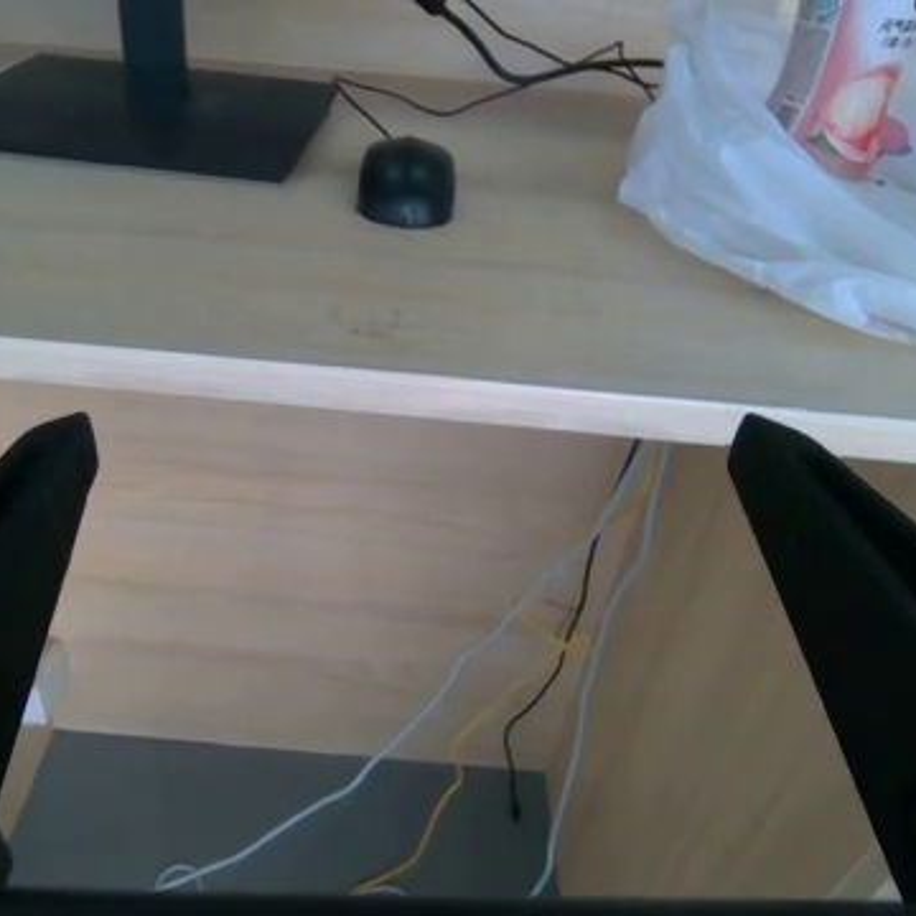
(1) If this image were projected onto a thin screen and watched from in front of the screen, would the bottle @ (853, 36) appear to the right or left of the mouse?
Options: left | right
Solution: right
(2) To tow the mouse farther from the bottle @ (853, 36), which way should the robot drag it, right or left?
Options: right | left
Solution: left
